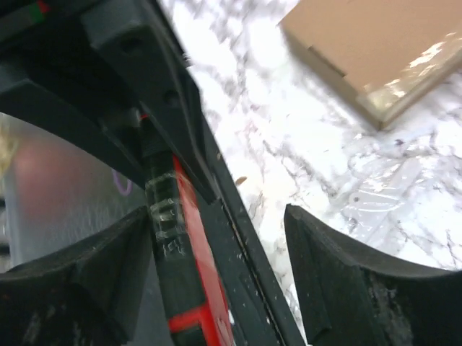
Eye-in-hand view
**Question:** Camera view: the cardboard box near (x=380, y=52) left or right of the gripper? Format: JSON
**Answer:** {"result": "right"}

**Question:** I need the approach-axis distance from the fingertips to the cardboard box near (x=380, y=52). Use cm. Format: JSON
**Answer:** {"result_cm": 21.5}

